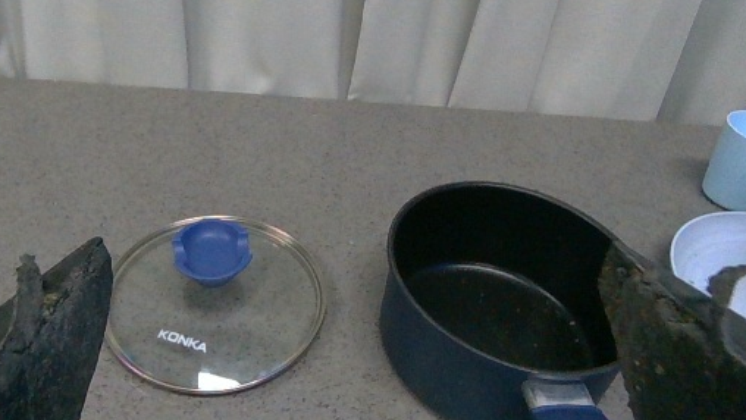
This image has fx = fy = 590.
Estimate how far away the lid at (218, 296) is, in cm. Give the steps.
Real size ≈ 12.3 cm
Edges: (205, 394), (230, 216)
Apparent size = √((230 − 205)² + (394 − 216)²) = 180 px
Depth = focal length × real size ÷ apparent size = 590 × 12.3 ÷ 180 = 40.3 cm
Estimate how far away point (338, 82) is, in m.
0.712
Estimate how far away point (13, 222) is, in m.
0.506
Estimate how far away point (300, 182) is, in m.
0.578
